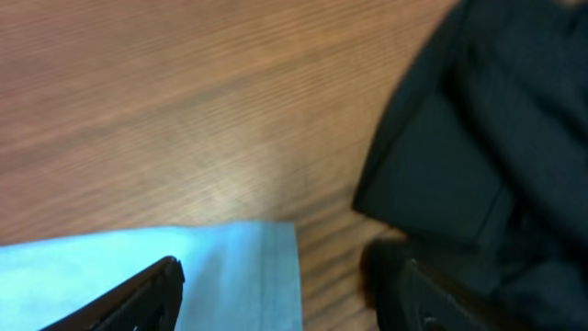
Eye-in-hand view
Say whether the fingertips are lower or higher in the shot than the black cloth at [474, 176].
The fingertips are lower in the shot.
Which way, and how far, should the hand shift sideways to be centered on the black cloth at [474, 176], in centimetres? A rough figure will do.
It's 11 centimetres to the right.
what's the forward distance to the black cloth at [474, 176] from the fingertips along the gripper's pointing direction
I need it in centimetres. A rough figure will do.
9 centimetres.
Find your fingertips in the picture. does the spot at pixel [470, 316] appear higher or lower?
The spot at pixel [470, 316] is lower in the picture.
